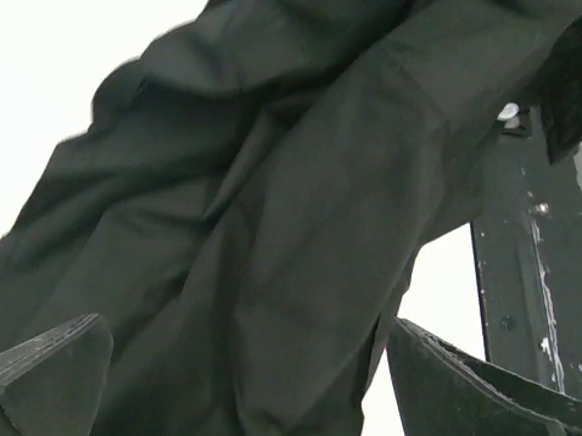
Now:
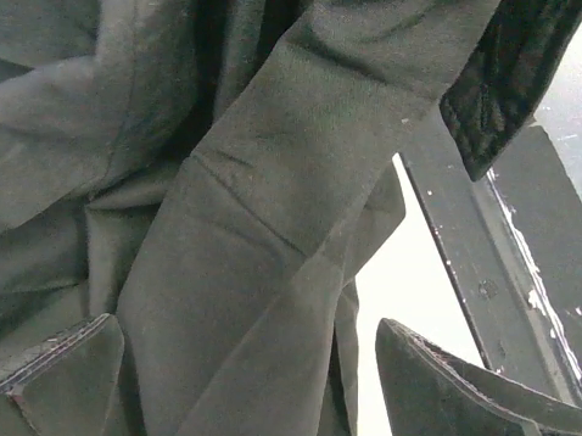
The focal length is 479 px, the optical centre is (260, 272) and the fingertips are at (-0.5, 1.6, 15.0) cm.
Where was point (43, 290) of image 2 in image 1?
[183, 174]
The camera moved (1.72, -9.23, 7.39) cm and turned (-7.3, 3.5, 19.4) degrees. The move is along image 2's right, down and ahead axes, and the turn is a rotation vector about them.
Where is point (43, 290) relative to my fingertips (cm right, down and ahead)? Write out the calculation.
In image 1: (183, 174)
Lens distortion: small
Without the rotation = (183, 174) rotated by (7.3, -3.5, -19.4) degrees = (110, 146)
Disparity in y = 146 - 290 = -144 px
Pixels from centre = 146 - 272 = -126 px
Depth = (focal length × move down - pixels from centre × move ahead) / disparity = (479 × (-9.23) - (-126) × 7.39) / (-144) = (-4421.17 - (-931.14)) / (-144) = -3490.03 / (-144) = 24.2 cm
Right of the camera = (x - centre x) × depth / focal length = (43 - 260) × 24.2 / 479 = -11.0 cm
Down from the camera = (y - centre y) × depth / focal length = (290 - 272) × 24.2 / 479 = 0.9 cm
From the fingertips = (right, down, depth) - fingertips = (-11.0, 0.9, 24.2) - (-0.5, 1.6, 15.0) = (-10.5, -0.7, 9.2) cm
Between the fingers? no
